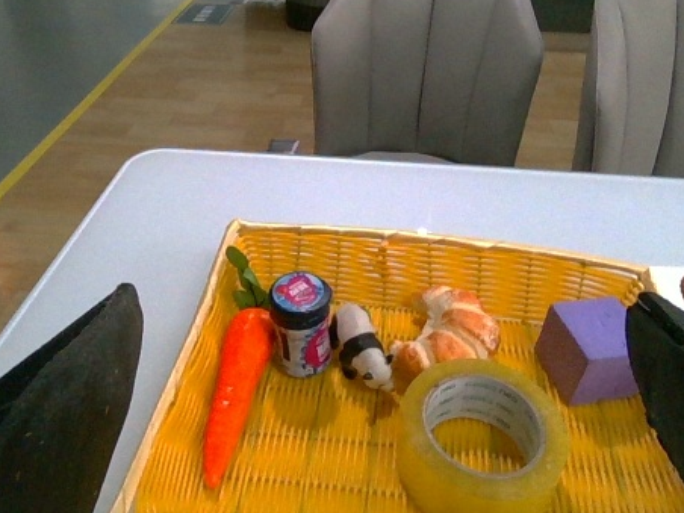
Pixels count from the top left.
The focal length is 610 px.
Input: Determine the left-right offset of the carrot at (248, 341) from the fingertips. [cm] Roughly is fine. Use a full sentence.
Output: Laterally, the carrot at (248, 341) lies away from the gripper tips by 7 cm to the left.
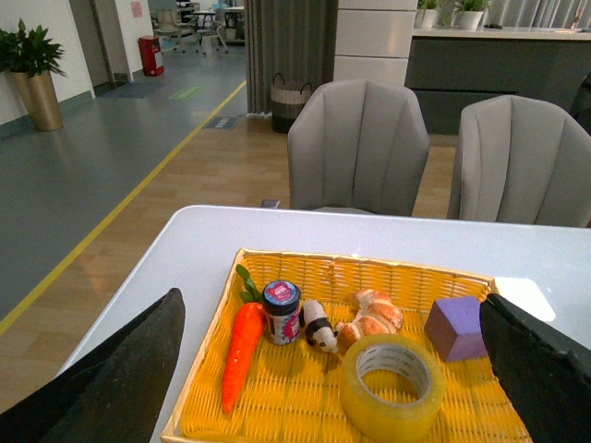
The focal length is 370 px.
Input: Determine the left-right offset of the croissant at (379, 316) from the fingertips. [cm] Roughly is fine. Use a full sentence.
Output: Laterally, the croissant at (379, 316) lies away from the gripper tips by 10 cm to the right.
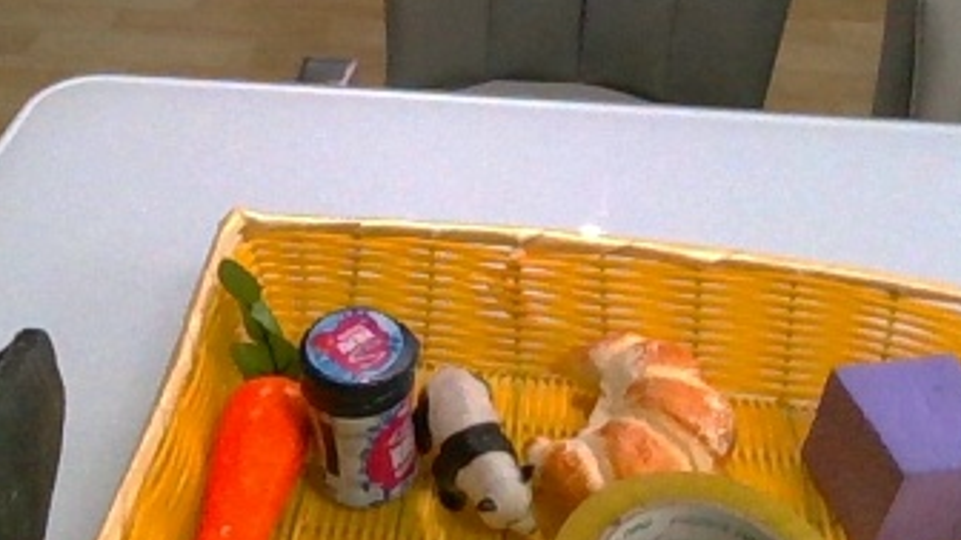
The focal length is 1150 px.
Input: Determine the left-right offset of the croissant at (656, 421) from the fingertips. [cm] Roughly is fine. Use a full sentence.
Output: Laterally, the croissant at (656, 421) lies away from the gripper tips by 10 cm to the right.
